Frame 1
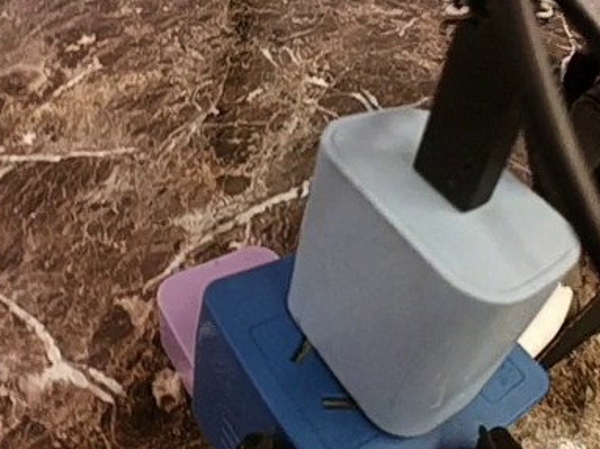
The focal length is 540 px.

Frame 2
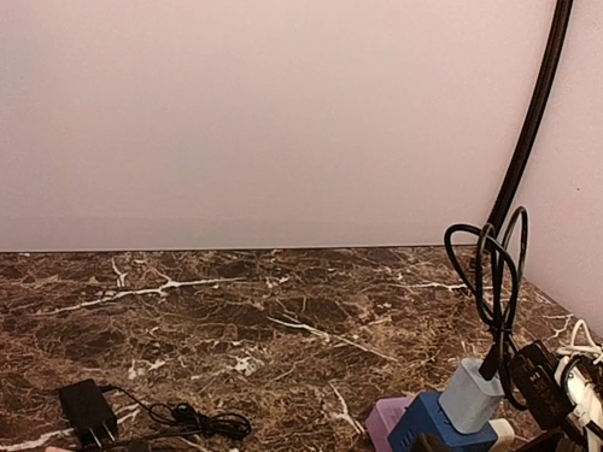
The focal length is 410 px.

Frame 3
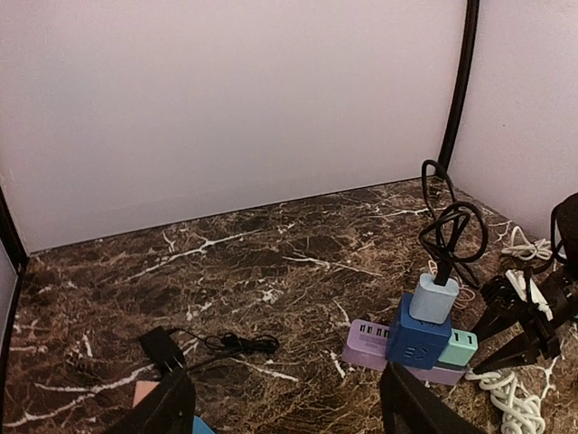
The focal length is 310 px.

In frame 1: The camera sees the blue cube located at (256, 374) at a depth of 10.0 cm.
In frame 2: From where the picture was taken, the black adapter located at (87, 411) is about 27.9 cm away.
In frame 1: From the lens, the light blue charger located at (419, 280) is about 7.2 cm away.
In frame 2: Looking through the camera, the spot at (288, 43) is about 56.8 cm away.
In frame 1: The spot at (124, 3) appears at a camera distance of 38.2 cm.
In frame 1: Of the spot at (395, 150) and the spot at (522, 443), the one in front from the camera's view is the spot at (395, 150).
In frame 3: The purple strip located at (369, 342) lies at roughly 34.1 cm from the camera.
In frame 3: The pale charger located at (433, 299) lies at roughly 27.2 cm from the camera.
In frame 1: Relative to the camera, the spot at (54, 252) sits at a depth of 22.0 cm.
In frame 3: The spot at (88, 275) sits 43.5 cm from the camera.
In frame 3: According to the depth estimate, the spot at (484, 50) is 70.8 cm from the camera.
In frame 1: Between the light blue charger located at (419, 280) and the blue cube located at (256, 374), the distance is 4.3 cm.
